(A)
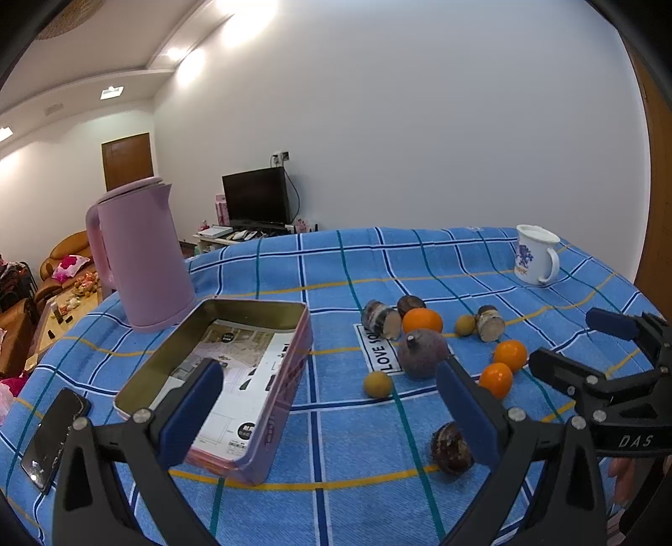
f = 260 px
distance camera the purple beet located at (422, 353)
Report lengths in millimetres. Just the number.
220

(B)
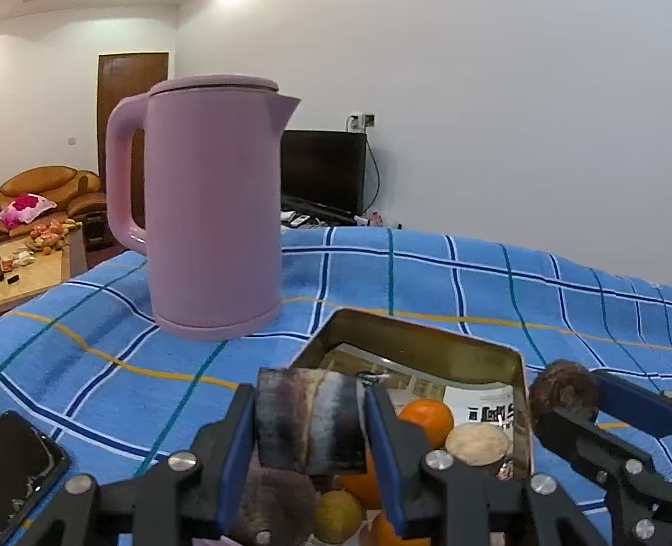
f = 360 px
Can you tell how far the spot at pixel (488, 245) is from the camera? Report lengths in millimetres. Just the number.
437

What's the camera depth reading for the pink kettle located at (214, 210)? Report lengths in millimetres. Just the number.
269

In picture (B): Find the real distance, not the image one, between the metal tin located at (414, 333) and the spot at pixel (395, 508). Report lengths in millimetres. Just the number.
201

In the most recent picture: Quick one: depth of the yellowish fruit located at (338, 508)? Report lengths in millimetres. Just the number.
137

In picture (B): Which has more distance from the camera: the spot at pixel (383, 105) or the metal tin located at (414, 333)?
spot at pixel (383, 105)

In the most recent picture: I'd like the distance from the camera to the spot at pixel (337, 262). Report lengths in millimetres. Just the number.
416

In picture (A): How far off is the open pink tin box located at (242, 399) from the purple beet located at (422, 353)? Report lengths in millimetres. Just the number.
180

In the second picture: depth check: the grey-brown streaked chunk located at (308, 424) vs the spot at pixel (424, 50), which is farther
spot at pixel (424, 50)

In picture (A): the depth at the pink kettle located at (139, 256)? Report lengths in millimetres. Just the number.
295

